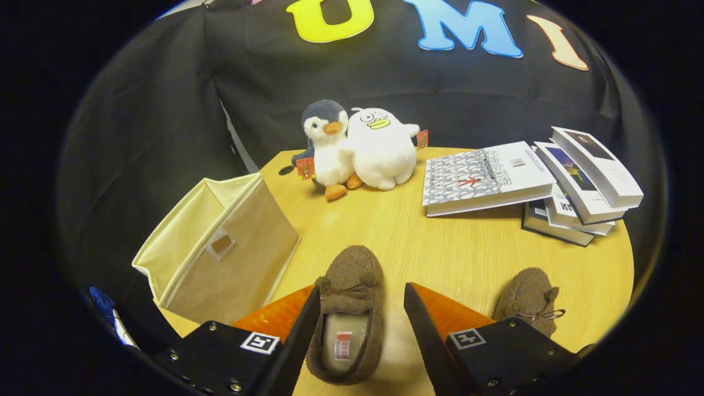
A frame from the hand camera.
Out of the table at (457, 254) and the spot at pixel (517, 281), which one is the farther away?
That's the table at (457, 254).

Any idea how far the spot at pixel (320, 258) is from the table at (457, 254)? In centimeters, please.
Roughly 24cm.

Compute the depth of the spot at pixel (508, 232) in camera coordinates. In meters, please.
Estimated at 0.30m.

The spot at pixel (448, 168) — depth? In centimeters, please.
The depth is 41cm.

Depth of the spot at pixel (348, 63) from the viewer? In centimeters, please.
Estimated at 56cm.

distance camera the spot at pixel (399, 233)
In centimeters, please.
36cm, roughly.

